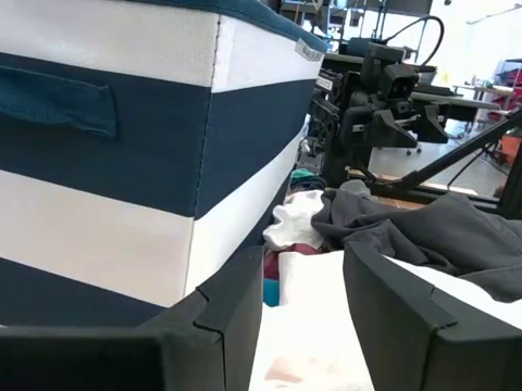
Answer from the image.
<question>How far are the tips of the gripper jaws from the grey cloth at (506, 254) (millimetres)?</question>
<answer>366 mm</answer>
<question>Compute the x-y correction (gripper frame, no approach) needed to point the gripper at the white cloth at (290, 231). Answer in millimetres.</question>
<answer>7 mm right and 126 mm down</answer>
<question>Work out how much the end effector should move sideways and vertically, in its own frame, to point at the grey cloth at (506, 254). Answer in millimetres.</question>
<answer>240 mm right and 132 mm down</answer>
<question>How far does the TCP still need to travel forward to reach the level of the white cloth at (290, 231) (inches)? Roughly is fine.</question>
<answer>11 in</answer>
